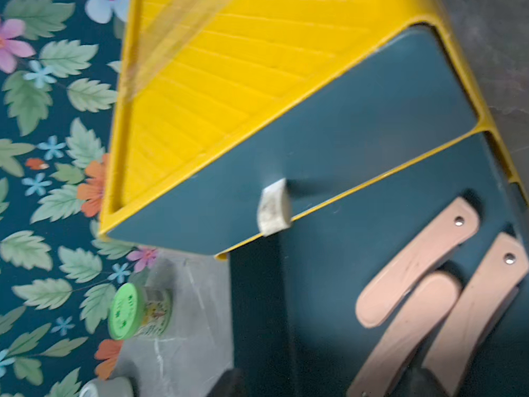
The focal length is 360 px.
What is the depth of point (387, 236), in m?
0.241
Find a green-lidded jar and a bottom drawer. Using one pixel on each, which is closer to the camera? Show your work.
Green-lidded jar: at (142, 305), depth ≈ 47.3 cm
Bottom drawer: at (301, 275), depth ≈ 27.4 cm
Comparison: 27.4 < 47.3
Answer: bottom drawer
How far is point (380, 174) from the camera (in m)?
0.171
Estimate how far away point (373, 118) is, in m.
0.136
